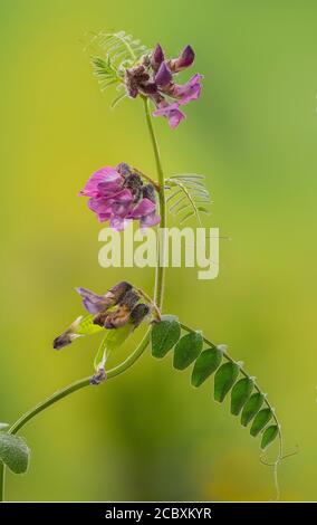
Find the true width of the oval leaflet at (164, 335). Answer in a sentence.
In reality, the oval leaflet at (164, 335) is 10 millimetres wide.
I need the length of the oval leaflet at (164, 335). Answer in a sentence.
Lengthwise, the oval leaflet at (164, 335) comes in at around 17 millimetres.
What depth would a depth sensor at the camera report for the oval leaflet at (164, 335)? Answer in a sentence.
The oval leaflet at (164, 335) sits 529 millimetres from the camera.
